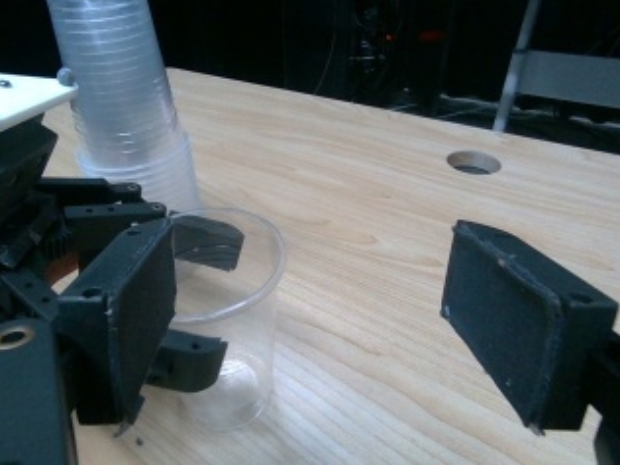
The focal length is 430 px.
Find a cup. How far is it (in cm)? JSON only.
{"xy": [238, 318], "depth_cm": 16.7}
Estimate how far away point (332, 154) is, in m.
0.45
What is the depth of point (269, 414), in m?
0.22
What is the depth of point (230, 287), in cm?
21.7
